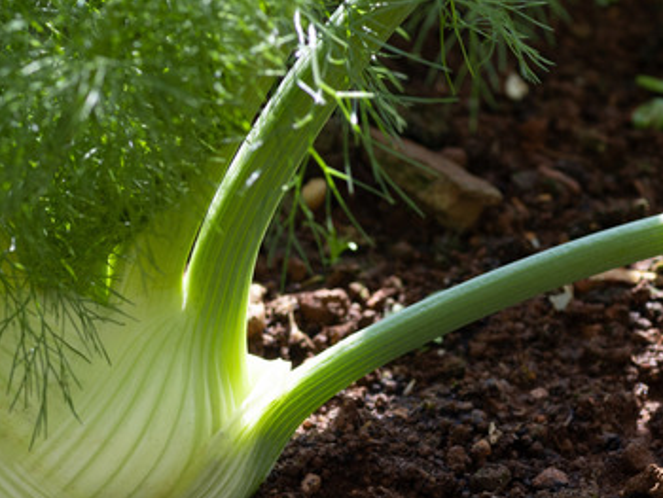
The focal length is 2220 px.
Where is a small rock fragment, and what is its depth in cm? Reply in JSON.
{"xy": [436, 182], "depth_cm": 60.9}
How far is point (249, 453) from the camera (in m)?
0.504
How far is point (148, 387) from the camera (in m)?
0.496
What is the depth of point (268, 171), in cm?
48.5
